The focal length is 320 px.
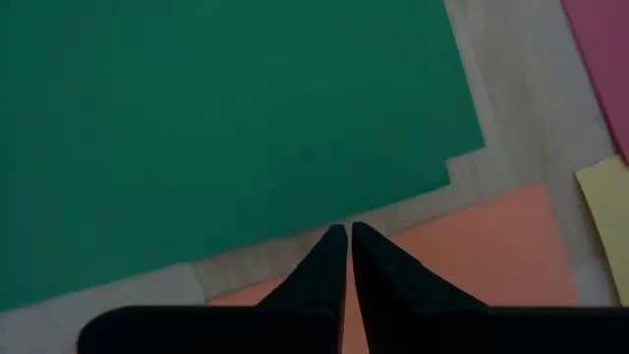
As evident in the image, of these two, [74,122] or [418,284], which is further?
[74,122]

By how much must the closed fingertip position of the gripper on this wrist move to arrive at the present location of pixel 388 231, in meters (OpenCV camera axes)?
(0.018, 0.002, 0.013)

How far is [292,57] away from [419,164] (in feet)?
0.202

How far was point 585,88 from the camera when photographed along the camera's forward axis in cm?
11.6

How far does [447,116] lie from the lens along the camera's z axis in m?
0.118

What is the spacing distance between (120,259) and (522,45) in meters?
0.172

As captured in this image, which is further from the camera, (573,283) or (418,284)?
(573,283)

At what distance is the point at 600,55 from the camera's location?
0.113 metres

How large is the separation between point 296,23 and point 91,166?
0.312 feet

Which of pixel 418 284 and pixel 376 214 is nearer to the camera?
pixel 418 284

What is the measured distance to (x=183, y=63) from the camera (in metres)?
0.118

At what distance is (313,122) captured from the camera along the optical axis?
11.9 cm

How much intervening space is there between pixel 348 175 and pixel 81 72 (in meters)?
0.108

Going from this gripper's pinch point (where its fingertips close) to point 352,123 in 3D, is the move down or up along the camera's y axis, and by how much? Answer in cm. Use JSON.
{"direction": "up", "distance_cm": 3.9}

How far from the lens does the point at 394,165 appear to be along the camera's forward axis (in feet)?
0.394

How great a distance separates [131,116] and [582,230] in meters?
0.177

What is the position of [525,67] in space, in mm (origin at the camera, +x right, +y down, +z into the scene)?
(77, -41, 115)

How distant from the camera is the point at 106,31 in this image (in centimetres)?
11.8

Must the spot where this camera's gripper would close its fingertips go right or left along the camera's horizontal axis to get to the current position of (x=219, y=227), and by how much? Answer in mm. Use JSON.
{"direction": "left", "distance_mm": 47}

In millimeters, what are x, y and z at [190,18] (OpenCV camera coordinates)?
(-46, -59, 116)

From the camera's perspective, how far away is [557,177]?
119 millimetres

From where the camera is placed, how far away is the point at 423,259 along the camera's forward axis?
4.83 inches

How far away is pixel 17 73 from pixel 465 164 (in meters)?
0.172

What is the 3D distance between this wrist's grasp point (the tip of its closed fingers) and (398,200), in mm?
27

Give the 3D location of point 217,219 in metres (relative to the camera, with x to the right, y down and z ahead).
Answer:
(-0.037, 0.016, 0.123)
